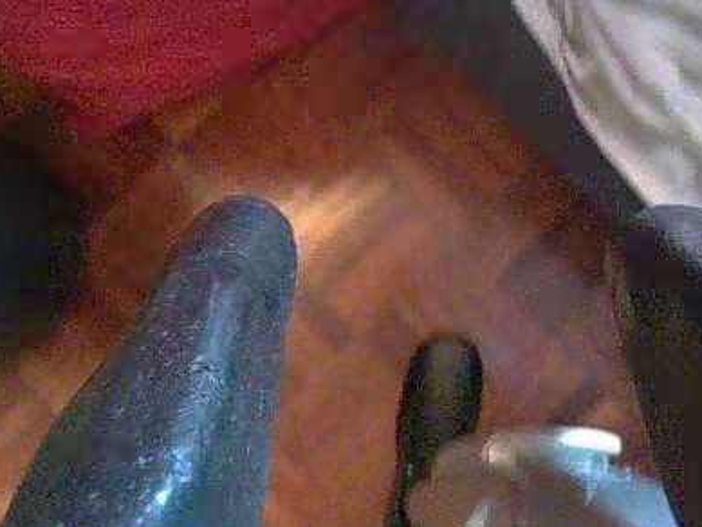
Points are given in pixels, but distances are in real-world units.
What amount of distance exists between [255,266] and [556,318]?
0.61 metres

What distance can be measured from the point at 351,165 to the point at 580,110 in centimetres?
27.1

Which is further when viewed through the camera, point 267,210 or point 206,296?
point 267,210

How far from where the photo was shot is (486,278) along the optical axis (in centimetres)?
66.7

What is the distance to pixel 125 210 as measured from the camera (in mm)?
700

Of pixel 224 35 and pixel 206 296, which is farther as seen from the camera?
pixel 224 35

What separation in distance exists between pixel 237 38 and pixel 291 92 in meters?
0.11

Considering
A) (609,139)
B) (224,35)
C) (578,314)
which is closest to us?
(609,139)

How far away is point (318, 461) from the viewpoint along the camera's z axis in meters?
0.68

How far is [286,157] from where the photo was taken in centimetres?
68.6

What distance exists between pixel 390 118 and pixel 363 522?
37.0 cm

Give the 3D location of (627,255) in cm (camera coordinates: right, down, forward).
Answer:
(3.8, -0.1, 9.8)

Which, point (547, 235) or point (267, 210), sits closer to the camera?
point (267, 210)

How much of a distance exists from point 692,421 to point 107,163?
68.4cm

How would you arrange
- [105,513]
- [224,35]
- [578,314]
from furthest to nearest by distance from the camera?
[578,314]
[224,35]
[105,513]

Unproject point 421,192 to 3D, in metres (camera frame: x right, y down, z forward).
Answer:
(0.066, -0.066, 0.673)

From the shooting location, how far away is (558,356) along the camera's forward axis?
2.167ft

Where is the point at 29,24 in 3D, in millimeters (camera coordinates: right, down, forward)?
(-211, -158, 482)

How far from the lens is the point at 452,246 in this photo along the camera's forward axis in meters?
0.67

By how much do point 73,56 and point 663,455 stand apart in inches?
20.97

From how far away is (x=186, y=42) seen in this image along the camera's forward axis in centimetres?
56.2

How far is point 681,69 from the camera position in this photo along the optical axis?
34.5cm

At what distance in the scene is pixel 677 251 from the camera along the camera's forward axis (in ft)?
0.28
